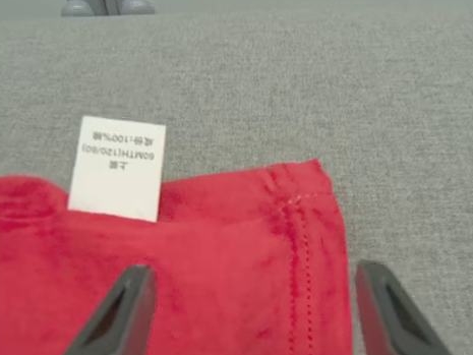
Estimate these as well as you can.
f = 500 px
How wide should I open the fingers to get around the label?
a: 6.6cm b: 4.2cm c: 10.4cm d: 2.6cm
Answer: d: 2.6cm
